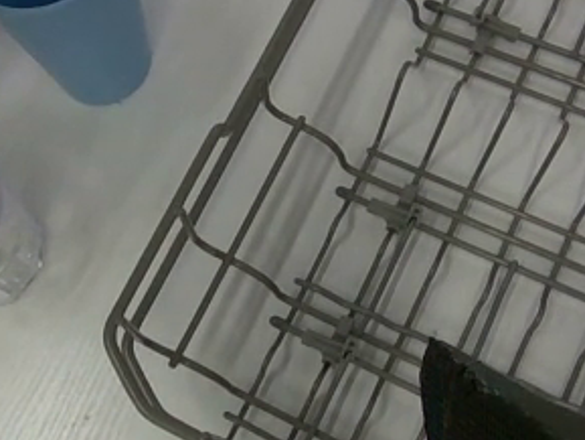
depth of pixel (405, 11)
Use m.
0.497 m
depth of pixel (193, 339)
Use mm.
438 mm
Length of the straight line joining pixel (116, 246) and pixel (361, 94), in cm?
17.1 cm
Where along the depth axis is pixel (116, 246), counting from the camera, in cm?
45.7 cm
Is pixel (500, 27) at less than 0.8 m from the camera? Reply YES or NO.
YES
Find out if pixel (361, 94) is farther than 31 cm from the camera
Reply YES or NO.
YES
